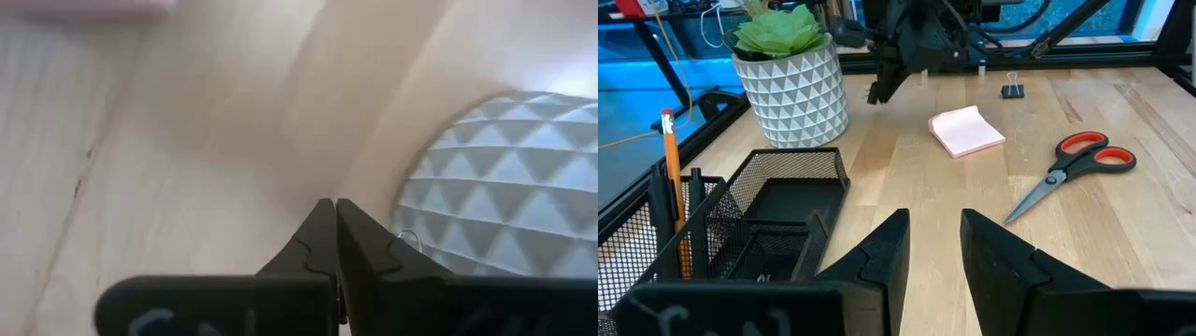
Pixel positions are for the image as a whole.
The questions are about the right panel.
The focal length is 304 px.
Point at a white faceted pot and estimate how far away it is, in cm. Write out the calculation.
Position in the image: (790, 79)
Edge pixels: (751, 105), (843, 84)
Apparent span = √((843 - 751)² + (105 - 84)²) = 94 px
Actual span ≈ 12.0 cm
Depth = focal length × actual span / apparent span = 304 × 12.0 / 94 = 38.8 cm
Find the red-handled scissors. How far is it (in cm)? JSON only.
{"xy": [1077, 167], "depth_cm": 32.8}
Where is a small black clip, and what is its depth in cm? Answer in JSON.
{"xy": [1012, 91], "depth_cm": 48.2}
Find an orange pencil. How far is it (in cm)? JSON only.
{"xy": [667, 140], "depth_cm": 21.7}
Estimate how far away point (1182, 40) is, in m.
0.481
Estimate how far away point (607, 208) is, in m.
0.334
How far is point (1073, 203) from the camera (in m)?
0.301
